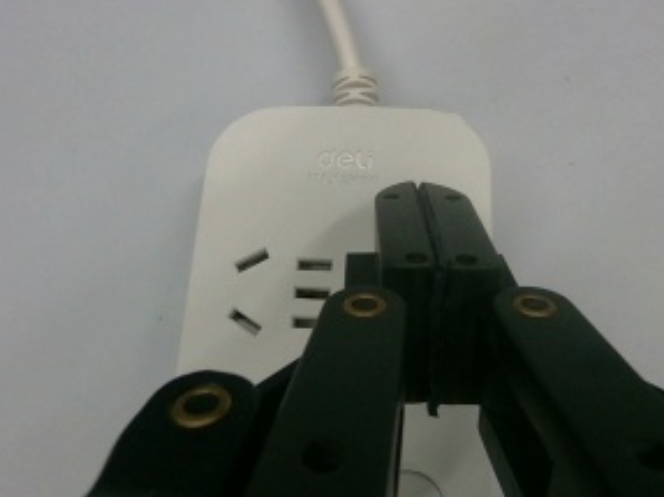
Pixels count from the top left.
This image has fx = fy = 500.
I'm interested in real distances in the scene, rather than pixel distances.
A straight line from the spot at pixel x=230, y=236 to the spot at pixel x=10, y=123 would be 10.6 cm long.
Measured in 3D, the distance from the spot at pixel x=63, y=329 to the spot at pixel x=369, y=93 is 11.1 cm.
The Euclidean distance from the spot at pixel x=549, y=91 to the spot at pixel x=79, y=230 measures 15.1 cm.
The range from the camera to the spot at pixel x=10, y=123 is 17.6 cm.
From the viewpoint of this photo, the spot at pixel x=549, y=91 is 15.1 cm away.
